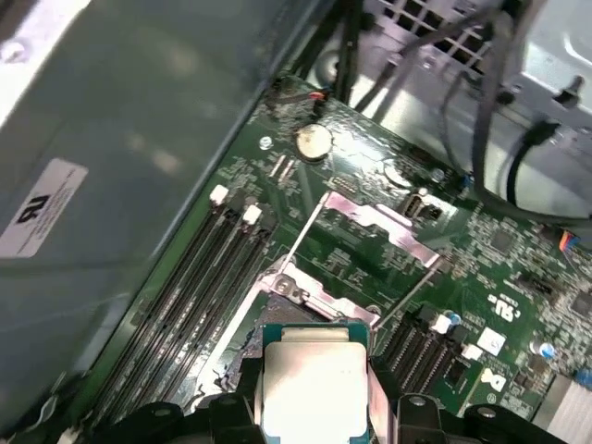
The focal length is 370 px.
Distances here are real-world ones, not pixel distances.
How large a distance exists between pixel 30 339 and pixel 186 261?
8.2 cm

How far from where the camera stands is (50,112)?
82mm

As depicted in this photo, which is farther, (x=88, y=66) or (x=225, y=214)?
(x=225, y=214)

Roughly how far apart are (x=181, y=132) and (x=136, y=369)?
13.5 centimetres

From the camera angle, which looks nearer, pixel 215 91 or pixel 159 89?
pixel 159 89

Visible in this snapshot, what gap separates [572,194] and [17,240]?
28.1cm

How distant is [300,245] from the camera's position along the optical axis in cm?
21.0

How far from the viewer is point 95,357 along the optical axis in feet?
0.668

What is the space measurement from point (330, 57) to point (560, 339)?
21.6 cm

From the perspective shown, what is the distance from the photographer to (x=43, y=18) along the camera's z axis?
6.2cm

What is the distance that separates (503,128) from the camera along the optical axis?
22.9cm

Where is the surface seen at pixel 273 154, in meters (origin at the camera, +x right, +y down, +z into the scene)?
(-0.012, -0.042, 0.213)

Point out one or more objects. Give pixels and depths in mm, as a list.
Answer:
- silvery cpu cover [375,221]: 211 mm

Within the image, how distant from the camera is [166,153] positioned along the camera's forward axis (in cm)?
15.0

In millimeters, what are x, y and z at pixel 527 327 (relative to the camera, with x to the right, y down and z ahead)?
(134, 59, 208)

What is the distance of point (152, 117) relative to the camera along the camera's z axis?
12.4 cm

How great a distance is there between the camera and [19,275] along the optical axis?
4.16 inches
